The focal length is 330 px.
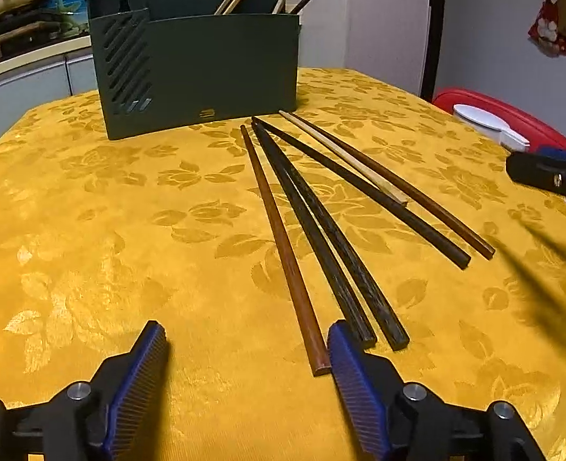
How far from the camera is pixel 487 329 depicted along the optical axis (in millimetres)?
134

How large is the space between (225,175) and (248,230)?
6.7 cm

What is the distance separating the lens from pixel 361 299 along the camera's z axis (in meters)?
0.146

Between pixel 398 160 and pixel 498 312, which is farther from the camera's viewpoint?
pixel 398 160

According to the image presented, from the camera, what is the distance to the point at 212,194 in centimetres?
21.1

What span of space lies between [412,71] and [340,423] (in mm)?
1067

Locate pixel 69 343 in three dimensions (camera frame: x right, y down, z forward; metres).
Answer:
(-0.090, 0.048, 0.113)

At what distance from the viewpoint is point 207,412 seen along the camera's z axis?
3.92 inches

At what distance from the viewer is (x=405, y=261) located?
0.169 meters

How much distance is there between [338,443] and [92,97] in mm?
563

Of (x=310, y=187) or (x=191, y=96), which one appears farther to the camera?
(x=191, y=96)

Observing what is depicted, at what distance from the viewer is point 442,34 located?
1.764 meters

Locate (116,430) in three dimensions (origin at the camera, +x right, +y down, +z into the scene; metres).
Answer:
(-0.037, 0.046, 0.058)

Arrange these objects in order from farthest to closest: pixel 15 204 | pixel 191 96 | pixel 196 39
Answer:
1. pixel 191 96
2. pixel 196 39
3. pixel 15 204

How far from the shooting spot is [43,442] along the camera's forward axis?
0.147ft

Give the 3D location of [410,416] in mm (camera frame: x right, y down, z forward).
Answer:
(33, 45, 67)

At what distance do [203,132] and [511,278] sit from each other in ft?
0.922

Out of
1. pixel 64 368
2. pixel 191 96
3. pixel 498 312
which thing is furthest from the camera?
pixel 191 96

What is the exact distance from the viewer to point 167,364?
4.45 inches

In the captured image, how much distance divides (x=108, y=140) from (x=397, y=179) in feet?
0.889

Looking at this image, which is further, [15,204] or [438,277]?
[15,204]

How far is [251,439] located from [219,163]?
7.89 inches

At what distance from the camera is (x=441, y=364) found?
0.119 meters
